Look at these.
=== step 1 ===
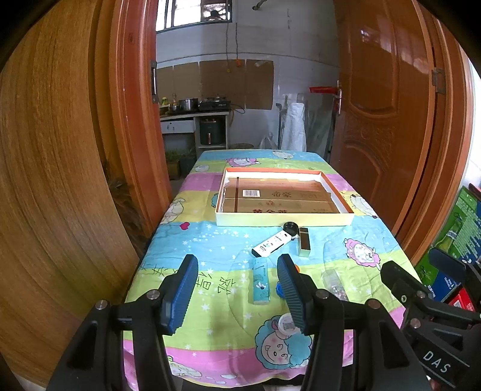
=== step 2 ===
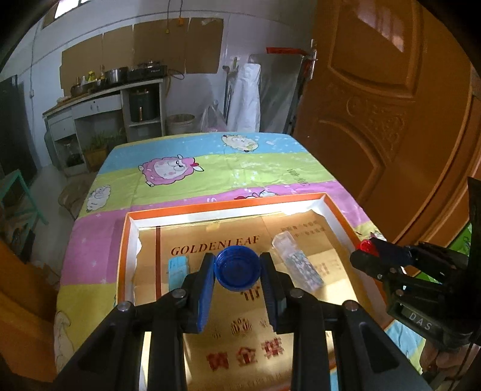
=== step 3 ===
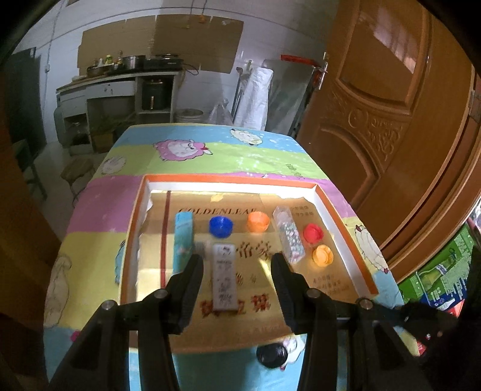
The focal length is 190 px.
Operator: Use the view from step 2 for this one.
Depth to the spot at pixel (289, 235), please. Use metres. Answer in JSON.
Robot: {"answer_m": 0.218}
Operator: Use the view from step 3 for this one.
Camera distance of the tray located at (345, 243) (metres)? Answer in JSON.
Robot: {"answer_m": 0.247}
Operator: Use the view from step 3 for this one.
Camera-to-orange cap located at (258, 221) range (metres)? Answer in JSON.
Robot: {"answer_m": 0.245}
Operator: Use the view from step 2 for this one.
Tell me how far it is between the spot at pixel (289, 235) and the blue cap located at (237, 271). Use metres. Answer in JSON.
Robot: {"answer_m": 0.125}
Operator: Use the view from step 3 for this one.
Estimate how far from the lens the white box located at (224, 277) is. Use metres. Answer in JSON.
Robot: {"answer_m": 0.181}
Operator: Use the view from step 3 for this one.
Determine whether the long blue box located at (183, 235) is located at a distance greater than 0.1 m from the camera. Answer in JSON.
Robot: {"answer": true}
